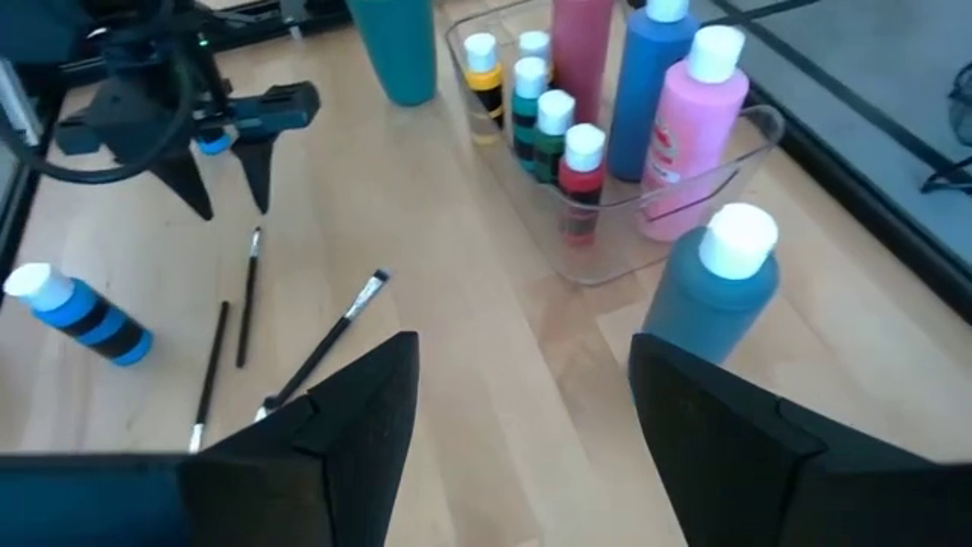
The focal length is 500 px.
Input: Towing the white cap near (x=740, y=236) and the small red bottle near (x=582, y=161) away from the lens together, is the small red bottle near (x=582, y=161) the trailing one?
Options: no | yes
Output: no
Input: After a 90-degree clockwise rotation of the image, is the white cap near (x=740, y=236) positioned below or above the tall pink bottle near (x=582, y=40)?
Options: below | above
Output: below
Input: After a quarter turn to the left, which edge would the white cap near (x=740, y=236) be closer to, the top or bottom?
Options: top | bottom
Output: top
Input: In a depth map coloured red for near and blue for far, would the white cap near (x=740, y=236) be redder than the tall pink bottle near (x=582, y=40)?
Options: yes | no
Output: yes
